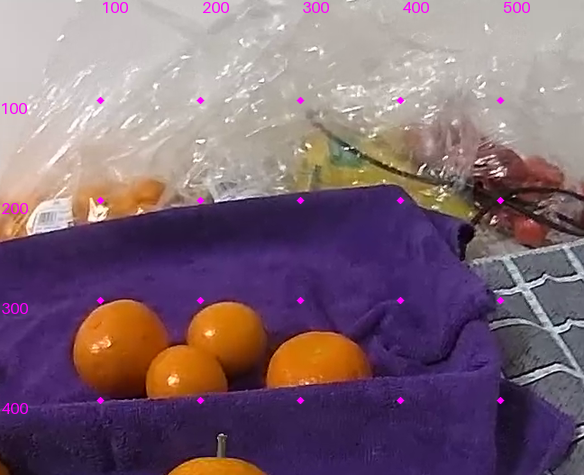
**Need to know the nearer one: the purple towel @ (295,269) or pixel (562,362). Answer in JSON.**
{"answer": "pixel (562,362)"}

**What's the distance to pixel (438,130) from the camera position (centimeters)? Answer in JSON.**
{"answer_cm": 37.5}

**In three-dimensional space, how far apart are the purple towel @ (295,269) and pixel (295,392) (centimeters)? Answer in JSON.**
{"answer_cm": 16.0}

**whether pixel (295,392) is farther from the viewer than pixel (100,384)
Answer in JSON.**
{"answer": false}

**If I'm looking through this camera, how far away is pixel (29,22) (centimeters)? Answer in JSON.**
{"answer_cm": 46.8}

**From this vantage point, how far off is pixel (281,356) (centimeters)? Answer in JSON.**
{"answer_cm": 20.8}

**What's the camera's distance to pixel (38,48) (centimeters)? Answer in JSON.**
{"answer_cm": 47.7}

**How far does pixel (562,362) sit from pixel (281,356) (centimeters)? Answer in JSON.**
{"answer_cm": 12.8}

